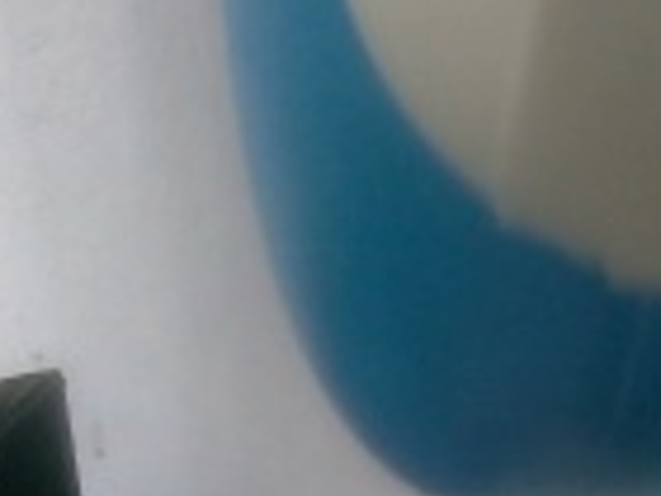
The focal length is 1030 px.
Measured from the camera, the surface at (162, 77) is 277mm away.
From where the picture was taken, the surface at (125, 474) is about 304mm away.
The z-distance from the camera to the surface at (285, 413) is 292mm.
